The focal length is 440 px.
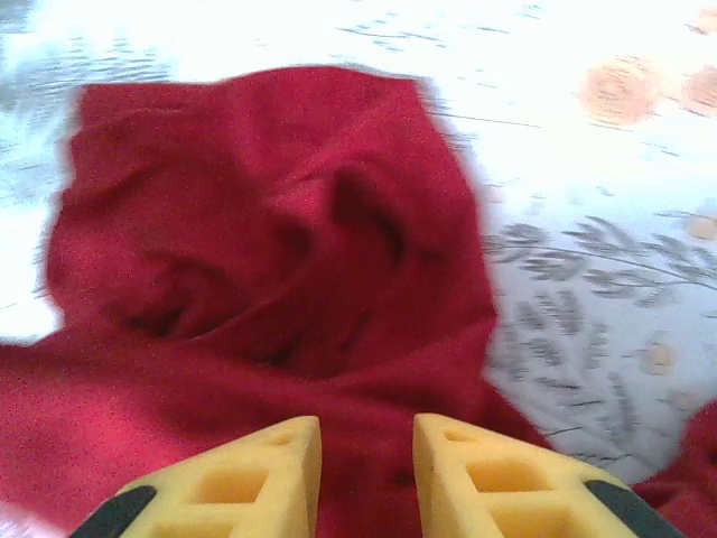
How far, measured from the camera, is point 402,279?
19.4 cm

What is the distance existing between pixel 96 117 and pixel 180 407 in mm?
209

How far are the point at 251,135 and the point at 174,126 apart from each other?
5.8 cm

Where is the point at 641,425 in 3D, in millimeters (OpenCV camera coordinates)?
(116, 65, 180)

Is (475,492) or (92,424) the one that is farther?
(92,424)

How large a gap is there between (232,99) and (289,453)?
192mm

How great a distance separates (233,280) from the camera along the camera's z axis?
0.210 m

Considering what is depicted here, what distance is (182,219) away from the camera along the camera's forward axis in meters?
0.234

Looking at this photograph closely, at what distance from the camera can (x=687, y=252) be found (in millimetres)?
190

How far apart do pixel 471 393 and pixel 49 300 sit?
0.779ft

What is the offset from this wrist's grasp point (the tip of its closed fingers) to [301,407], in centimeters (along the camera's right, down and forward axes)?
(-2.3, 1.5, 6.6)

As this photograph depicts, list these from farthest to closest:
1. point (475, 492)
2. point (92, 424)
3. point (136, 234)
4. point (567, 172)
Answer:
point (136, 234) → point (567, 172) → point (92, 424) → point (475, 492)

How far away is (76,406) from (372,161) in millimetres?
154

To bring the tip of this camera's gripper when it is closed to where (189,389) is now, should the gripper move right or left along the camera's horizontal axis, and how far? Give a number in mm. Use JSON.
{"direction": "left", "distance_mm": 67}

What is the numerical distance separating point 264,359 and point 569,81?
0.200 m

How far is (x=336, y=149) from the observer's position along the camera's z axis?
0.670 feet

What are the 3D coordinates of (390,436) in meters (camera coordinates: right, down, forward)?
(0.010, 0.060, 0.156)

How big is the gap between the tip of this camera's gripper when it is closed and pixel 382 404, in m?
0.072

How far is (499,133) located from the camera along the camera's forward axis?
0.723 feet

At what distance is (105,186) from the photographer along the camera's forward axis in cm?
25.6

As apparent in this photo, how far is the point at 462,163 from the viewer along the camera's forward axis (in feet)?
0.725

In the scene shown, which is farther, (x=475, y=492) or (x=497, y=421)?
(x=497, y=421)

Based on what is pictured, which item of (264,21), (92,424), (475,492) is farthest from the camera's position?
(264,21)

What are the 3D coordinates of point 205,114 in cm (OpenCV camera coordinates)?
(-8.3, -8.1, 23.1)

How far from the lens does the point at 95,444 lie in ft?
0.519

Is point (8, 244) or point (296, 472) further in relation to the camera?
point (8, 244)

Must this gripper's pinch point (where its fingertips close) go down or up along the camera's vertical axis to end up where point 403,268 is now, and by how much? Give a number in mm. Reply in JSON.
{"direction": "up", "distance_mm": 36}
